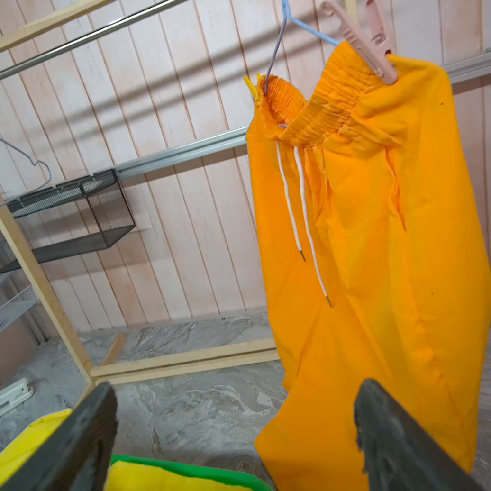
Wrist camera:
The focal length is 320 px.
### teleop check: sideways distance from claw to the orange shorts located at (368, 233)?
0.135 m to the right.

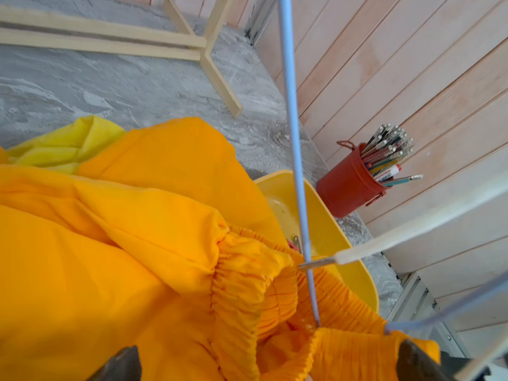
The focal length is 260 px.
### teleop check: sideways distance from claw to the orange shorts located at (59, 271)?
0.087 m to the left.

